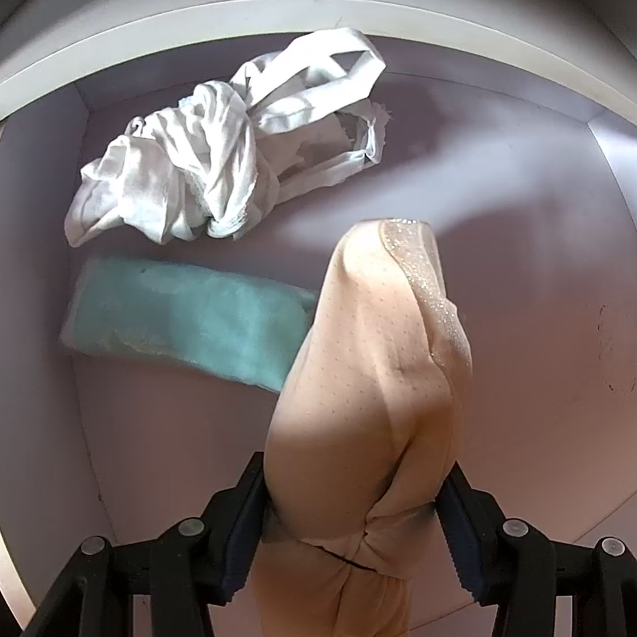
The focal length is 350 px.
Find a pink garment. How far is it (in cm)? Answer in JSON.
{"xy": [365, 428], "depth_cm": 8.6}
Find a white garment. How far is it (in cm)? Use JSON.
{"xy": [296, 123], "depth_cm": 11.2}
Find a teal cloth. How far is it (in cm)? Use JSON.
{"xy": [226, 326], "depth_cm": 13.7}
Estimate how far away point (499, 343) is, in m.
0.191
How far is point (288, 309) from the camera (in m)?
0.141
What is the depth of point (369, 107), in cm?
13.3
